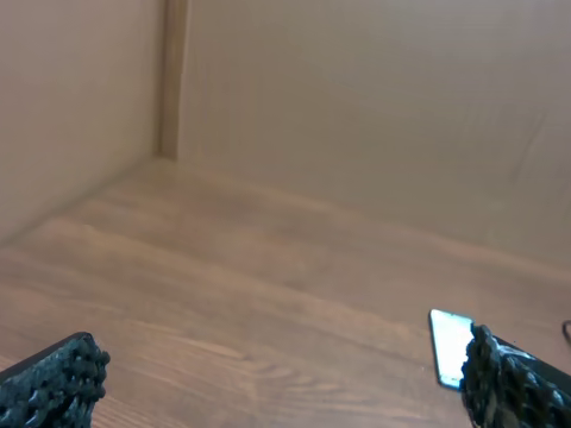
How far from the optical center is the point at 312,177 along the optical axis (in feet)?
3.207

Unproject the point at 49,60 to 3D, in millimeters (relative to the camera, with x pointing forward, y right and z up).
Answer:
(644, -395, 258)

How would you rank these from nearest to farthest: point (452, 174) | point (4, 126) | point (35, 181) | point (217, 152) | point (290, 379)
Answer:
point (290, 379) → point (4, 126) → point (35, 181) → point (452, 174) → point (217, 152)

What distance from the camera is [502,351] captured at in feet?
0.261

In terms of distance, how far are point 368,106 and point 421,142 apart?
146 mm

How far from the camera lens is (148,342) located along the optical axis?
522mm

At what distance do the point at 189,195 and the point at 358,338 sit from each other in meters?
0.511

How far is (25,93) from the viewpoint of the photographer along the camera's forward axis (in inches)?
24.22

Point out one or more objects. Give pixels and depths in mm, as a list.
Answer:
- phone (451, 345): 606 mm

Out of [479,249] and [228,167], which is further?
[228,167]

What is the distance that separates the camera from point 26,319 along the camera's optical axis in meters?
0.522

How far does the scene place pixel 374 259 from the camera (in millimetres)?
791

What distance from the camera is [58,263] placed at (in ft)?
2.059

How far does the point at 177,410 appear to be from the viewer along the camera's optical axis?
17.63 inches

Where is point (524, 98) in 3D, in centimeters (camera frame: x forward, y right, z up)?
(78.5, 48.9, 23.8)

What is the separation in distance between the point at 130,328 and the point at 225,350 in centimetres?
13.7

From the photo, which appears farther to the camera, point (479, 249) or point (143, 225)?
point (479, 249)

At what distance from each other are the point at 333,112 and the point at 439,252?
39.8 cm
